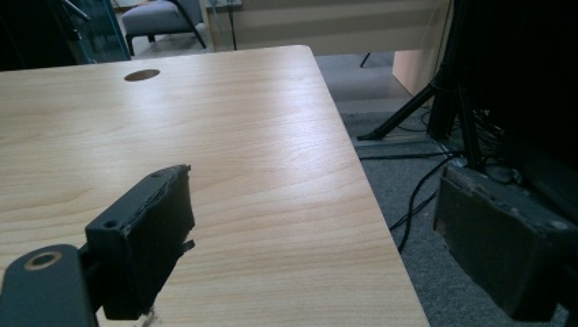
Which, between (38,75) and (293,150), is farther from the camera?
(38,75)

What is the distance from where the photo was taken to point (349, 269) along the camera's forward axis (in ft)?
0.48

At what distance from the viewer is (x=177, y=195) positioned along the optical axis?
0.09 m

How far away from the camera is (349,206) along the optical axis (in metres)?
0.18

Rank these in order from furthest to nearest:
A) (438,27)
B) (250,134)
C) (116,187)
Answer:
(438,27)
(250,134)
(116,187)

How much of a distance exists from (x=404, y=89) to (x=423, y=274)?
1405 mm

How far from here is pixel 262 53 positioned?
1.544ft

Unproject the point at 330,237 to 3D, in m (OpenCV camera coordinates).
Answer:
(0.024, 0.041, 0.165)

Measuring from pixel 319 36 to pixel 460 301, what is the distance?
127.2 cm

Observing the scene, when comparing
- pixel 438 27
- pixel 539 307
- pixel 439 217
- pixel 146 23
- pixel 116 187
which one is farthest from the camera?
pixel 146 23

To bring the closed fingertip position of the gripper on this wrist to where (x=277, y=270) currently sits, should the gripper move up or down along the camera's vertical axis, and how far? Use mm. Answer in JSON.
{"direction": "down", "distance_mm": 48}

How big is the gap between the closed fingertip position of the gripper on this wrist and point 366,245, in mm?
68

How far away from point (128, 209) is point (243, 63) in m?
0.40

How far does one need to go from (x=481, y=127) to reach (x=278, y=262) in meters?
1.34

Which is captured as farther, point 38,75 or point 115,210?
point 38,75

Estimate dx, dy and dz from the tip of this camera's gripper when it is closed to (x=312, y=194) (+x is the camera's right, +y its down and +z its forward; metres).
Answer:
(0.007, 0.014, 0.082)

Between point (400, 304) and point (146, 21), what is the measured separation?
11.483 feet

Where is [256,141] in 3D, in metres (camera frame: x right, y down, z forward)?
(-0.027, -0.019, 0.254)

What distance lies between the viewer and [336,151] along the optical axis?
23.2cm

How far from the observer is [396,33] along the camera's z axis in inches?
59.01

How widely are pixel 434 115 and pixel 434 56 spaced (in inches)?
16.01

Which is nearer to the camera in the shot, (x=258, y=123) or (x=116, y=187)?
(x=116, y=187)

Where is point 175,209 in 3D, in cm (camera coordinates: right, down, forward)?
(-3.2, 1.3, 8.4)

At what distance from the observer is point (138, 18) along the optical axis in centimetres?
292.1

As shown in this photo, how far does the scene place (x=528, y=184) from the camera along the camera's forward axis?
1024 millimetres

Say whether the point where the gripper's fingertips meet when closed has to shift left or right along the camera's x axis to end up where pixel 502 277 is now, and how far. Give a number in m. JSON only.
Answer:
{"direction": "right", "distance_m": 0.039}

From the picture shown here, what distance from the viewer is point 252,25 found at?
1448 mm
